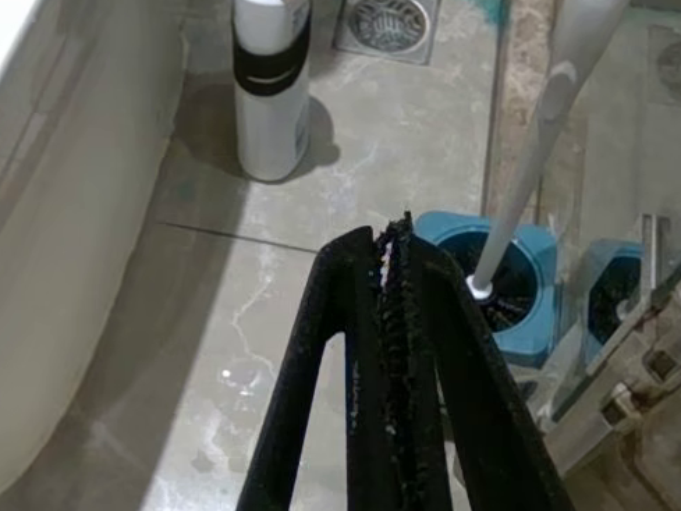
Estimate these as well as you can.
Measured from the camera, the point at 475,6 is 39.4 inches away.
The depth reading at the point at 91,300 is 29.7 inches.
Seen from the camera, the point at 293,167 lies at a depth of 33.8 inches.
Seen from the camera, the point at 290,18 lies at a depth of 26.8 inches.
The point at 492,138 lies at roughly 34.8 inches from the camera.
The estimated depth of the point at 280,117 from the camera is 30.8 inches.
